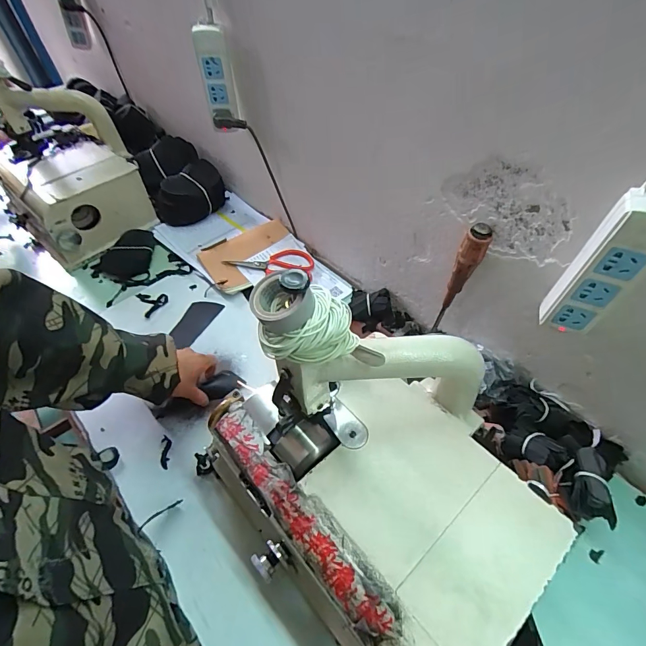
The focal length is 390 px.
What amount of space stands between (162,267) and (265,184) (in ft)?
0.937

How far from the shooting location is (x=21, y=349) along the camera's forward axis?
0.414 meters

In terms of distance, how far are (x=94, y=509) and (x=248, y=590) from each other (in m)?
0.226

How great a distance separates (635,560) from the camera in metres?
0.485

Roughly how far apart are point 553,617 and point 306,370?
1.394 feet

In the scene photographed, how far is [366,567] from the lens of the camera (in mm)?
365

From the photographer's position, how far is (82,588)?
0.298 m

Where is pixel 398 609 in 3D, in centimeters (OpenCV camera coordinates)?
(6.7, 25.4, 34.4)

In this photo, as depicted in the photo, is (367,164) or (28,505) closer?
(28,505)

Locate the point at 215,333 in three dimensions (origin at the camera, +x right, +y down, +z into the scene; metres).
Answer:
(-0.201, 0.020, 0.727)

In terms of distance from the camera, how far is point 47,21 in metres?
1.193

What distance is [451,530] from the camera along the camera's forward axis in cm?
38.2

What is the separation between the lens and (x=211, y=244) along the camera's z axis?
85.5cm

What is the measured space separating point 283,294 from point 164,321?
508 mm

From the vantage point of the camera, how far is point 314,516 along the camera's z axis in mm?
393

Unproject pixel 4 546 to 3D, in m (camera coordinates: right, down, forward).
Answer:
(-0.201, 0.141, 0.245)

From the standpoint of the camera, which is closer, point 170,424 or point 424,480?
point 424,480

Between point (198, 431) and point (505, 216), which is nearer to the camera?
point (505, 216)

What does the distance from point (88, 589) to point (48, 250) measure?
0.829 m

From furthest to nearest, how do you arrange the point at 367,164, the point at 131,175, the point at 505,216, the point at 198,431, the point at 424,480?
the point at 131,175 → the point at 367,164 → the point at 198,431 → the point at 505,216 → the point at 424,480

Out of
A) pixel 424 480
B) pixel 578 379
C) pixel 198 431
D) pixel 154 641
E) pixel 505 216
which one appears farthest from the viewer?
pixel 198 431

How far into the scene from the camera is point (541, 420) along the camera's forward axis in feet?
1.763

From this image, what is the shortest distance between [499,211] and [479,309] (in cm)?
16.5
